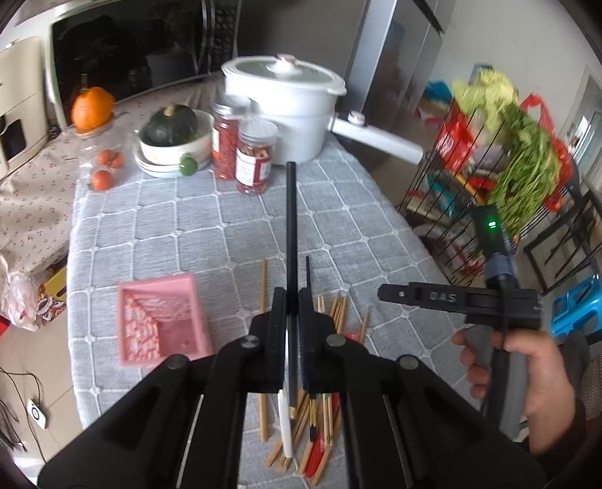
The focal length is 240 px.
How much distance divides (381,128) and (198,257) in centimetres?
79.1

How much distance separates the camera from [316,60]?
0.511 m

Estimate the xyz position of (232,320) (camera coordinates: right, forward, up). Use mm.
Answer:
(-81, 268, -92)

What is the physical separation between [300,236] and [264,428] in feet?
0.890

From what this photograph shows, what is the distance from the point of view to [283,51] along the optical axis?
543 mm

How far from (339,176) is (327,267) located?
22.0cm

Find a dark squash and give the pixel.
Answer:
(172, 135)

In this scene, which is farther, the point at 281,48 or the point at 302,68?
the point at 281,48

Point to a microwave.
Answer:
(125, 51)

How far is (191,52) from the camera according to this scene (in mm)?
367

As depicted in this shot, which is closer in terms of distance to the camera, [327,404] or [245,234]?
[327,404]

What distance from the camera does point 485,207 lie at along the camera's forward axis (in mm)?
165

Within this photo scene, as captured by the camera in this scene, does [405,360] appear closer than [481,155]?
Yes

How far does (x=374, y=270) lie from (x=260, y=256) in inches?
6.81

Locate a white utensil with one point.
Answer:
(285, 429)

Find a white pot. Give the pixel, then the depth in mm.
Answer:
(283,108), 336 mm

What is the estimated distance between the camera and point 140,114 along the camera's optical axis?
16.03 inches

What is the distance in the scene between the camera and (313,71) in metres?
0.387

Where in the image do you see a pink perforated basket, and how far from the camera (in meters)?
(159, 324), 0.236 meters

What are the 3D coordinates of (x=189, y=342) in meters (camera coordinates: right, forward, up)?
(-0.129, 0.238, -0.115)

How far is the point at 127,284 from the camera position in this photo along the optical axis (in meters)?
0.167

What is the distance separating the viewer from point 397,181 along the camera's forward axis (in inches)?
42.60

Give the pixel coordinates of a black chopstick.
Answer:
(290, 224)
